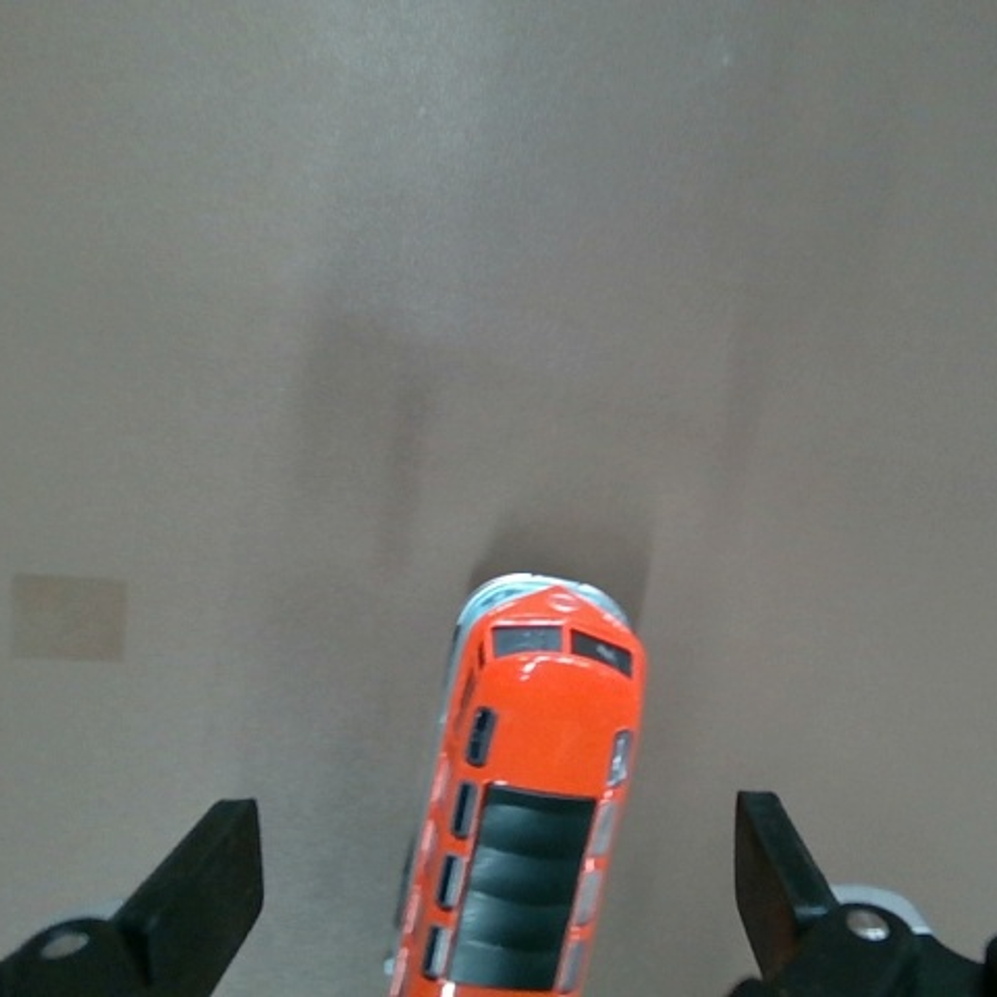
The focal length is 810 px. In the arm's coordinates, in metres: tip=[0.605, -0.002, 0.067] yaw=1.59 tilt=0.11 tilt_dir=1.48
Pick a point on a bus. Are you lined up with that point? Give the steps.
Bus: at (530, 800)
Where the gripper would land: (497, 769)
Gap right in the image ≈ 0.008 m
Gap up in the image ≈ -0.008 m
Image right, in the arm's axes = (cos(yaw), sin(yaw)) = (cos(1.59), sin(1.59)) = (-0.019, 1.000)
Image up, in the arm's axes = (-sin(yaw), cos(yaw)) = (-1.000, -0.019)
Move = gap right · image right + gap up · image up = 0.008 · (-0.019, 1.000) + (-0.008) · (-1.000, -0.019) = (0.008, 0.008) m
Goal = tip + move = (0.605, -0.002) + (0.008, 0.008) = (0.613, 0.006) m
Distance to move = √(0.008² + 0.008²) = 0.011 m
Lined up (within 0.02 m)? 0.011 < 0.02, so yes
